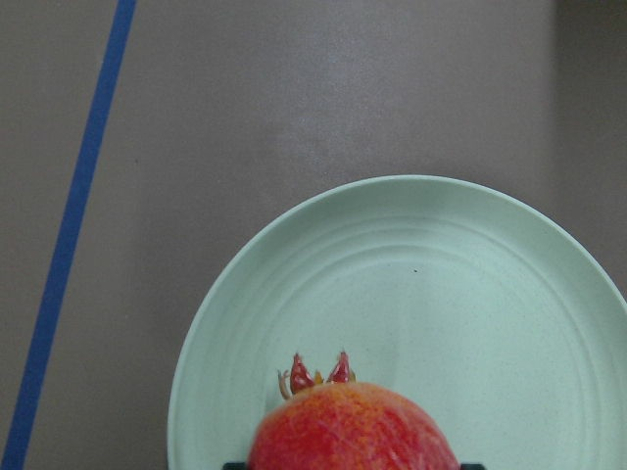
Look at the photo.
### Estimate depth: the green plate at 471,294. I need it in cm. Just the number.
24.0

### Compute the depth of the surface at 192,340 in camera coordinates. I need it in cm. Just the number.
20.9

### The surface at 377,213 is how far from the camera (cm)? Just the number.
23.4

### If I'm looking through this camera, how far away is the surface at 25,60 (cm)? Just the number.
26.8

